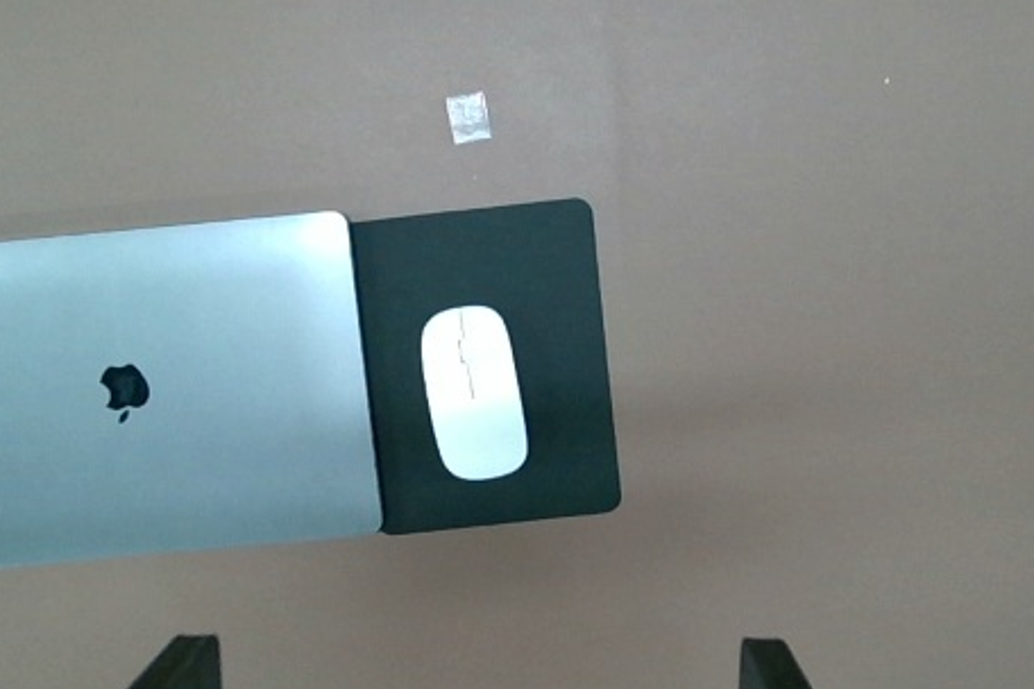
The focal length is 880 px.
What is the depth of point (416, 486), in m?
0.574
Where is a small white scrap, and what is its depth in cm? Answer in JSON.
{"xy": [468, 112], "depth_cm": 54.8}
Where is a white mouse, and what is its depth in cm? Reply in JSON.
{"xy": [468, 361], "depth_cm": 56.1}
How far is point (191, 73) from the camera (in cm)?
54.4
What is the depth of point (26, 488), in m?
0.560
